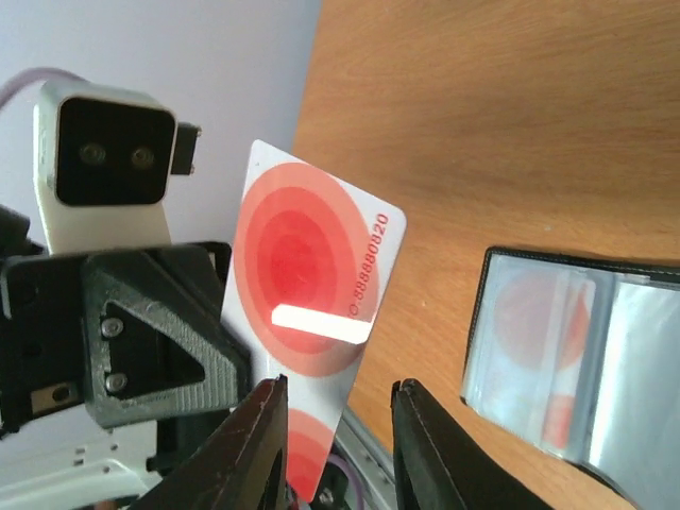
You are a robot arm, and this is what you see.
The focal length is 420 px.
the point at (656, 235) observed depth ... 18.9 centimetres
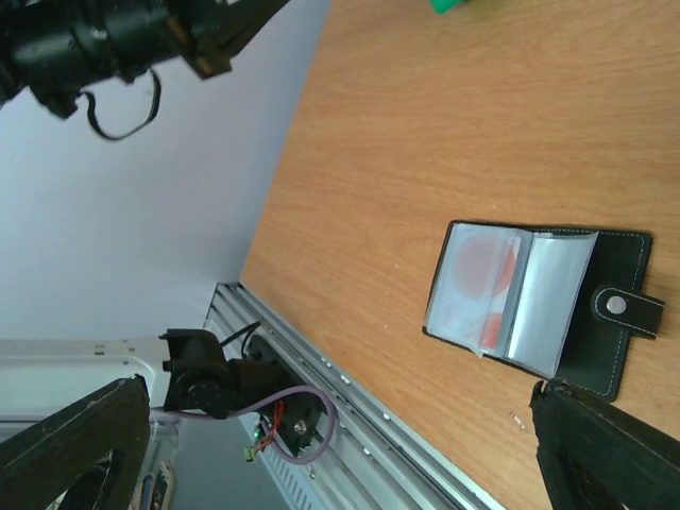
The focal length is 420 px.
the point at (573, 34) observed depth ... 32.1 centimetres
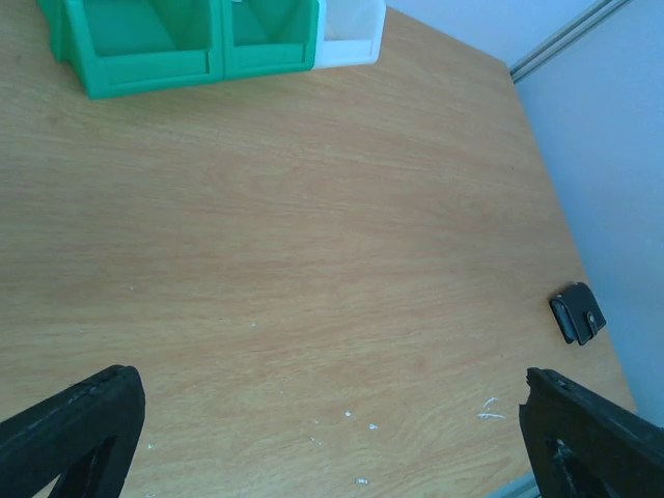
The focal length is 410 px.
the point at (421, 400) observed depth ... 41.4 centimetres
